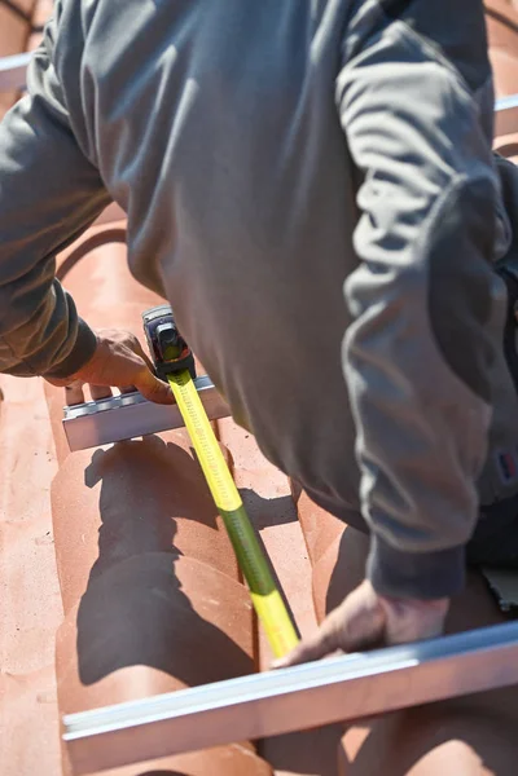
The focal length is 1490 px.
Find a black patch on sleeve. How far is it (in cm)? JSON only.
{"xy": [465, 285], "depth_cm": 136.4}
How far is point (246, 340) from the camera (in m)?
1.524
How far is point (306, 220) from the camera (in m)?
1.441
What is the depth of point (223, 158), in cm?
143.5
